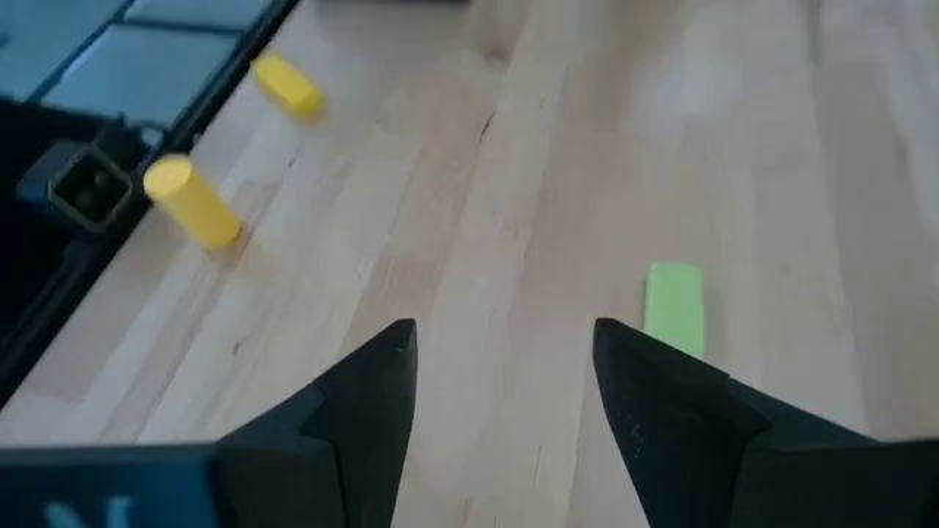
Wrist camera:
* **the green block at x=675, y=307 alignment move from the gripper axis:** 10.8 centimeters to the right / 6.4 centimeters down
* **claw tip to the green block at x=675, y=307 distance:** 19.7 centimeters
